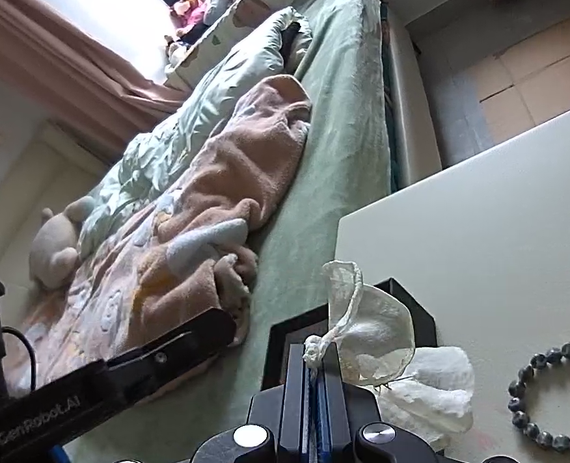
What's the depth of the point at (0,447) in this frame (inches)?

It's 3.3 inches away.

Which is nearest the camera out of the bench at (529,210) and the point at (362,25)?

I'd say the bench at (529,210).

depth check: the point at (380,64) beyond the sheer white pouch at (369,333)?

yes

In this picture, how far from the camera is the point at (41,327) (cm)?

Approximately 137.3 centimetres.

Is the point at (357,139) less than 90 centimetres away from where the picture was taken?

yes

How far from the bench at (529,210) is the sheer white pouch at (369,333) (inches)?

roughly 7.7 inches

